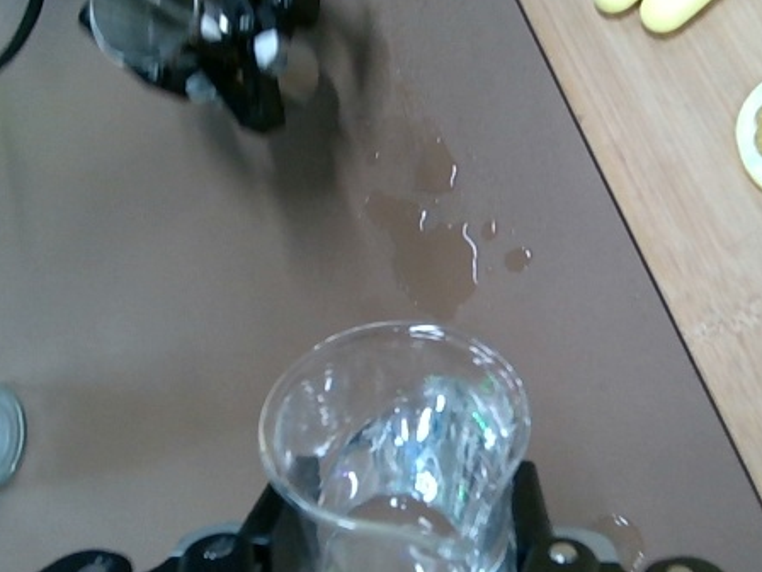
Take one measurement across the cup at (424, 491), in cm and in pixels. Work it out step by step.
True size: about 4.9 cm
Endpoints: (278, 491), (509, 491)
Size in the image = 509 - 278 = 231 px
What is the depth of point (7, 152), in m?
0.49
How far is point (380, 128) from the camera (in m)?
0.37
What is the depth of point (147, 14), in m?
0.27
